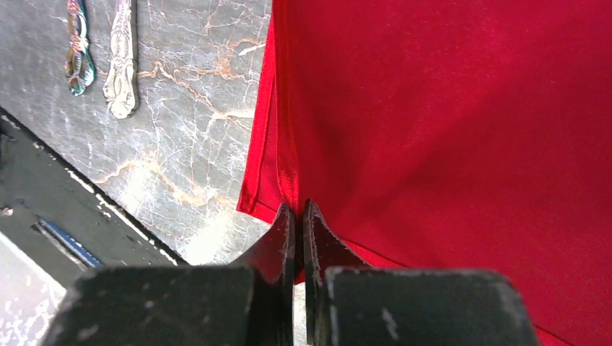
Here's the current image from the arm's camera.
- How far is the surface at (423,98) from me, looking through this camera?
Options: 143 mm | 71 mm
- 143 mm
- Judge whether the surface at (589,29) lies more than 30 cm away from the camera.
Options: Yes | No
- No
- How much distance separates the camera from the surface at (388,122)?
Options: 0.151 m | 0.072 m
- 0.151 m
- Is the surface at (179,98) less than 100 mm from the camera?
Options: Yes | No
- No
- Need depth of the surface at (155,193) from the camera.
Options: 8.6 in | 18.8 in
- 8.6 in
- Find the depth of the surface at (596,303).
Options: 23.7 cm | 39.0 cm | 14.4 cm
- 14.4 cm
